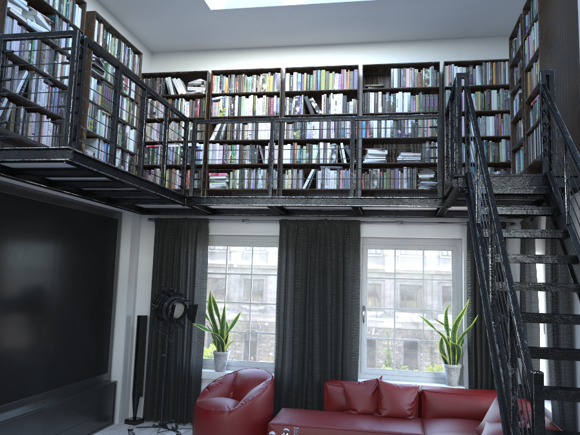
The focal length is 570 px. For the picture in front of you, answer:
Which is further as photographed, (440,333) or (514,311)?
(440,333)

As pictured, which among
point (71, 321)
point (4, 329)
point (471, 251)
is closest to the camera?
point (4, 329)

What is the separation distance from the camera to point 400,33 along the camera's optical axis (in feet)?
21.4

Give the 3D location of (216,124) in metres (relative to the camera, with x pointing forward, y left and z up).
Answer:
(7.02, 0.90, 1.14)

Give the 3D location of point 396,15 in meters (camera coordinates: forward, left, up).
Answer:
(6.08, -1.14, 2.16)

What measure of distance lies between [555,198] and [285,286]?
333 cm

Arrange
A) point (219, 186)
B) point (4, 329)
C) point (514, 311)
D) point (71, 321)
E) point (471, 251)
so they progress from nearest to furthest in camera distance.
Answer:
point (514, 311) < point (4, 329) < point (71, 321) < point (471, 251) < point (219, 186)

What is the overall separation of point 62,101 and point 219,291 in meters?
2.99

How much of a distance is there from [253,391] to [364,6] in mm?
4123

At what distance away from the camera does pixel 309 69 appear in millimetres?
6669

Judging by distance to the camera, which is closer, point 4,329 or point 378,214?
point 4,329

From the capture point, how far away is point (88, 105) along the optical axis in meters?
5.26

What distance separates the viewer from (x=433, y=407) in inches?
229

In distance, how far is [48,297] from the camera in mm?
5406

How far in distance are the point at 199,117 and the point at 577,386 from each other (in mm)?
4745

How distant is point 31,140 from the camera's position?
446cm

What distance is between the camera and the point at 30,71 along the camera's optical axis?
179 inches

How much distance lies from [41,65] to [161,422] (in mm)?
3732

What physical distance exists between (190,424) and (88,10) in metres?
4.67

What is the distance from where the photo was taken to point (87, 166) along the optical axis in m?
4.04

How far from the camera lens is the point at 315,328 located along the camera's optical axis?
21.0 feet

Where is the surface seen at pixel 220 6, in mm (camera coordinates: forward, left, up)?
(6070, 742, 2261)

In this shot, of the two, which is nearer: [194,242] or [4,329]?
[4,329]
